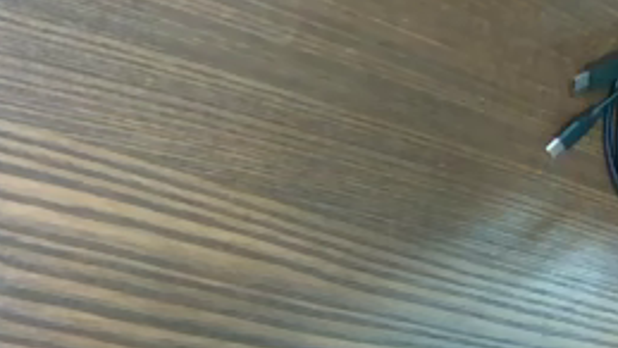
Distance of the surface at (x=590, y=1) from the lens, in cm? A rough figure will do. 31
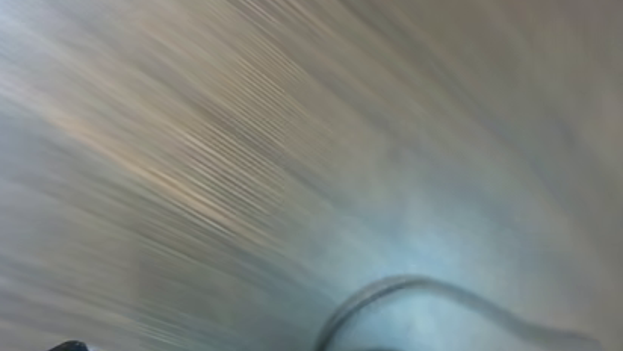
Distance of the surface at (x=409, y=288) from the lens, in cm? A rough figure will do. 34
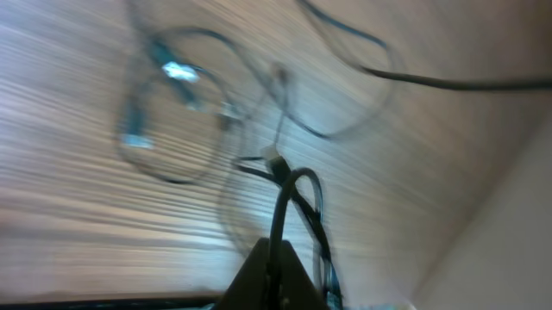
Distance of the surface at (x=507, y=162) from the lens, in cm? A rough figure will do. 67
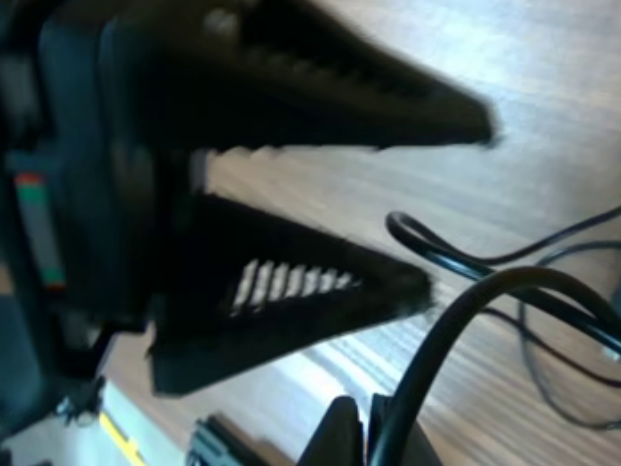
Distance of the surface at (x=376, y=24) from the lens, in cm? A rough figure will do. 43
